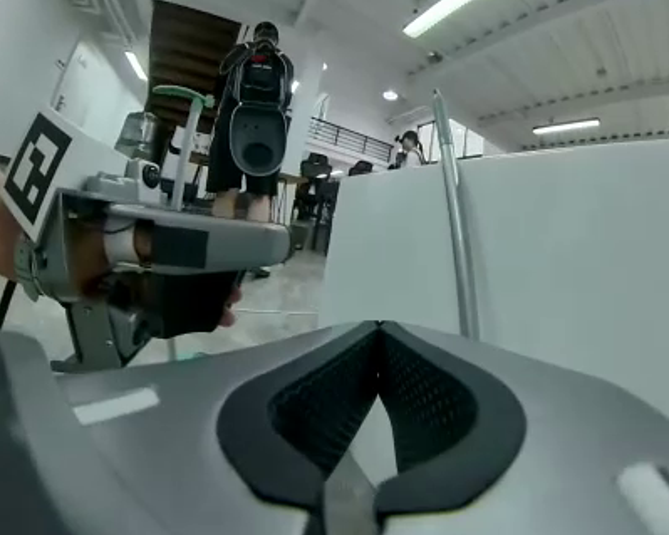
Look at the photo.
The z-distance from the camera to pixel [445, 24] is 67.5 inches.
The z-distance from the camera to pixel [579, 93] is 74.2 inches.
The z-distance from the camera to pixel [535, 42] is 57.5 inches.
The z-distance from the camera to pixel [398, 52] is 96.0 inches.
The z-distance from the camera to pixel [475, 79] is 99.1 inches.
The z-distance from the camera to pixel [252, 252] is 5.8 inches.
